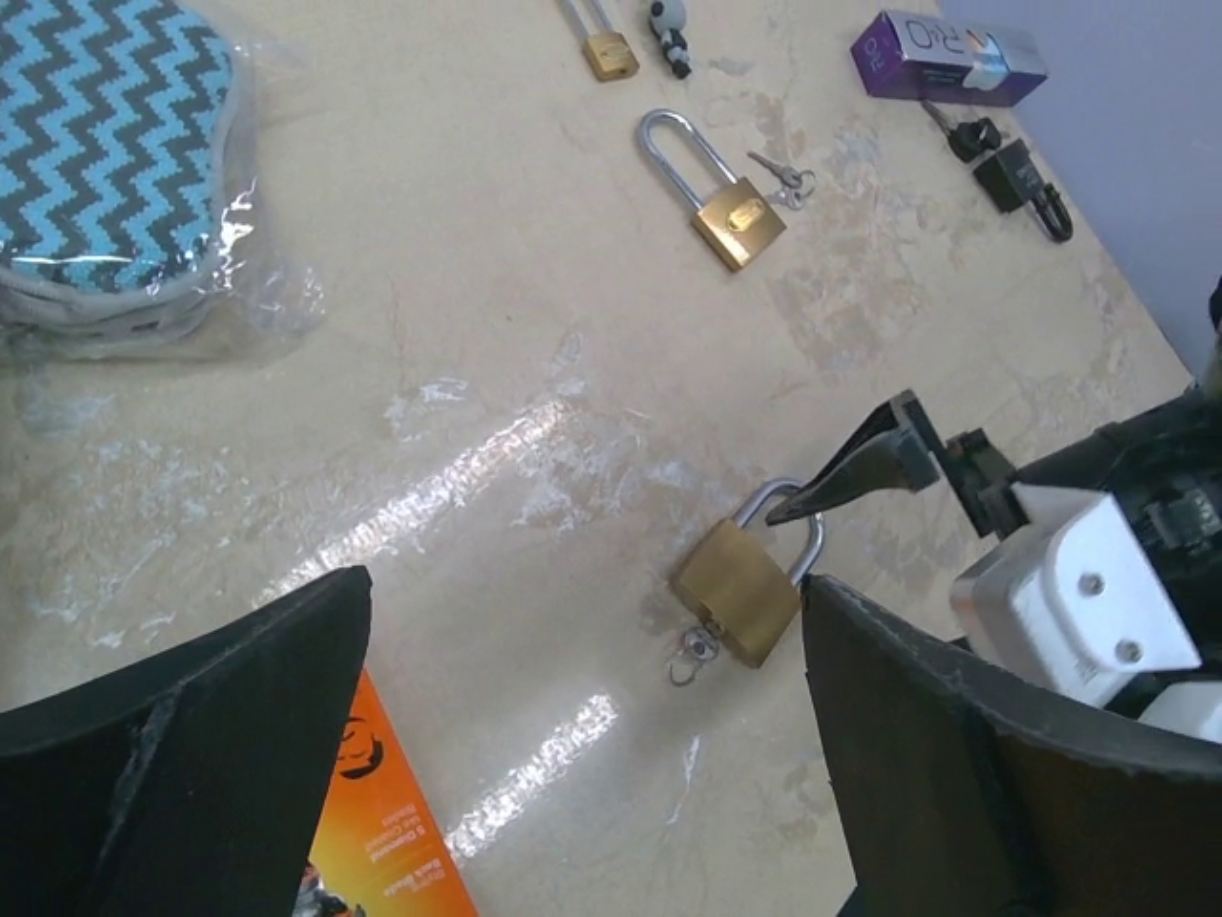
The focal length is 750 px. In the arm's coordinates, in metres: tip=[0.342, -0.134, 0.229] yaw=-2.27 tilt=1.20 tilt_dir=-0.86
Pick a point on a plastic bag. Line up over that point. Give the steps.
Plastic bag: at (138, 249)
Where the gripper would land: (418, 661)
Gap right in the image ~ -0.127 m
Gap up in the image ~ 0.144 m
Image right, in the arm's axes = (cos(yaw), sin(yaw)) = (cos(-2.27), sin(-2.27)) = (-0.644, -0.765)
Image up, in the arm's axes = (-sin(yaw), cos(yaw)) = (0.765, -0.644)
Move = gap right * image right + gap up * image up = -0.127 * (-0.644, -0.765) + 0.144 * (0.765, -0.644) = (0.192, 0.004) m
Goal = tip + move = (0.342, -0.134) + (0.192, 0.004) = (0.534, -0.130) m
Distance to move = sqrt(0.192**2 + 0.004**2) = 0.192 m
Lined up before moving (within 0.02 m)? 0.192 >= 0.02, so no
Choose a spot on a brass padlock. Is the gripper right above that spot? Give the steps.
Brass padlock: at (608, 56)
Where the gripper would land: (418, 661)
Gap right in the image ~ 0.083 m
Gap up in the image ~ 0.375 m
Image right, in the arm's axes = (cos(yaw), sin(yaw)) = (cos(-2.27), sin(-2.27)) = (-0.644, -0.765)
Image up, in the arm's axes = (-sin(yaw), cos(yaw)) = (0.765, -0.644)
Move = gap right * image right + gap up * image up = 0.083 * (-0.644, -0.765) + 0.375 * (0.765, -0.644) = (0.233, -0.305) m
Goal = tip + move = (0.342, -0.134) + (0.233, -0.305) = (0.575, -0.439) m
Distance to move = sqrt(0.233**2 + (-0.305)**2) = 0.384 m
Lined up (within 0.02 m)? 0.384 >= 0.02, so no
